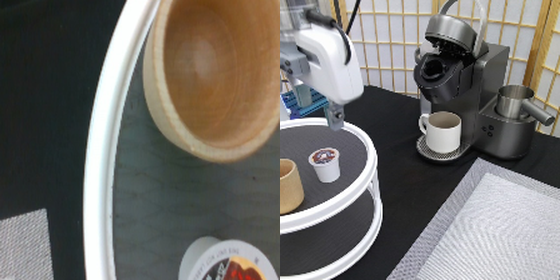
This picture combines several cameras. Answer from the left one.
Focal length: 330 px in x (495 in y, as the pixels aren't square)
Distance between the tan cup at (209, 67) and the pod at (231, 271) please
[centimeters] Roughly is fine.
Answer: 7 centimeters.
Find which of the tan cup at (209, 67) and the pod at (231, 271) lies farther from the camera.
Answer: The tan cup.
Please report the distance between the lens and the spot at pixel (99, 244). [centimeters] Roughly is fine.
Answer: 19 centimeters.
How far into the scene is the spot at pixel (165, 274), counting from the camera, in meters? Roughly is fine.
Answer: 0.20 meters.
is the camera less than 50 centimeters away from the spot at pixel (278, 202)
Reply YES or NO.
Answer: YES.
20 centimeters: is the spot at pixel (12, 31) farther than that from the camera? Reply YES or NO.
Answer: YES.
